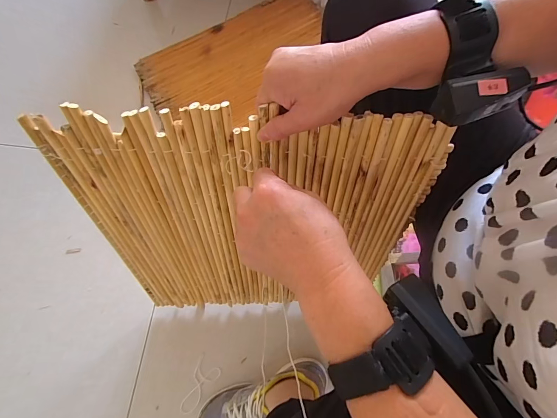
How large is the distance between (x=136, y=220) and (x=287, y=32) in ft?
2.615

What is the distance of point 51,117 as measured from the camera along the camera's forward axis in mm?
843

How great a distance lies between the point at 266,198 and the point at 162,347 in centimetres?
57.4

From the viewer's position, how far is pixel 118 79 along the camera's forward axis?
962 millimetres

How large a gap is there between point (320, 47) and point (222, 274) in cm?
41.4

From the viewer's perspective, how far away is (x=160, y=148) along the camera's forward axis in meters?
0.328

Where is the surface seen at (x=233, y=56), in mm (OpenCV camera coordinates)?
(-133, -454, 909)

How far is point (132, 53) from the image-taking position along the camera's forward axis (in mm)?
988

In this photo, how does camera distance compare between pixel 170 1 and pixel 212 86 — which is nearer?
pixel 212 86

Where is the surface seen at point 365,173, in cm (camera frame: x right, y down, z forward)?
(10.1, -4.1, 35.5)

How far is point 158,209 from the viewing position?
41.1cm

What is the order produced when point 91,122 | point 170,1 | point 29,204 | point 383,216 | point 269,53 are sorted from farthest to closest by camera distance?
point 170,1 > point 269,53 > point 29,204 > point 383,216 > point 91,122

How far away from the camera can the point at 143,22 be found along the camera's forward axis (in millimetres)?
1014

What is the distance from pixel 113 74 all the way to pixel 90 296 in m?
0.676

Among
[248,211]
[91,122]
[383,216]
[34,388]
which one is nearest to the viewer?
[248,211]

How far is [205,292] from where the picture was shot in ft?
2.045

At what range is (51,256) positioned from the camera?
28.55 inches

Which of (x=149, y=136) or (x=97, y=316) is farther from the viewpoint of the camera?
(x=97, y=316)

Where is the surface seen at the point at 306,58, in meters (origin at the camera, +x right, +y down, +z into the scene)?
(0.024, -0.126, 0.257)

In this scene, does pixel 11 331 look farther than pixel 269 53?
No

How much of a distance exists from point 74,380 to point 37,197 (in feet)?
1.470

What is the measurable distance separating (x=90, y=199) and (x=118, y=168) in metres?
0.079

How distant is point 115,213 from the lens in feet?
1.373
